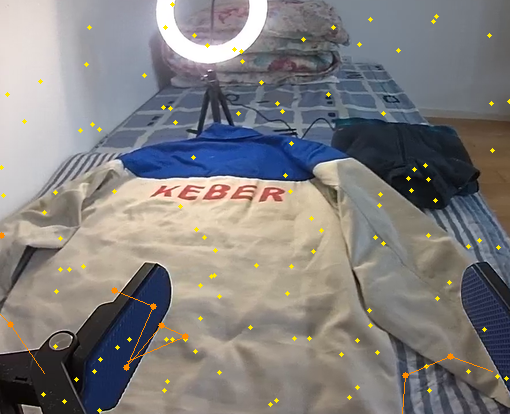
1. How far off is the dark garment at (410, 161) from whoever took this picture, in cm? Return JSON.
{"estimate_cm": 63.3}
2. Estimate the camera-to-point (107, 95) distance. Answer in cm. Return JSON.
{"estimate_cm": 105.1}
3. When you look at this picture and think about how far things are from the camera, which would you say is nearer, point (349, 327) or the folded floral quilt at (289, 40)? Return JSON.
{"estimate": "point (349, 327)"}
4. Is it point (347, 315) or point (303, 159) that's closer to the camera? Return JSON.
{"estimate": "point (347, 315)"}
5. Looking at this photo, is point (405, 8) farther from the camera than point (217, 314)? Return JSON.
{"estimate": true}
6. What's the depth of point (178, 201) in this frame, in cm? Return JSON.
{"estimate_cm": 68.1}
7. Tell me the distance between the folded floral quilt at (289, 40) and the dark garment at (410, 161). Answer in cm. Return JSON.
{"estimate_cm": 85.5}
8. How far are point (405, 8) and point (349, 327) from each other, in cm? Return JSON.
{"estimate_cm": 176.2}
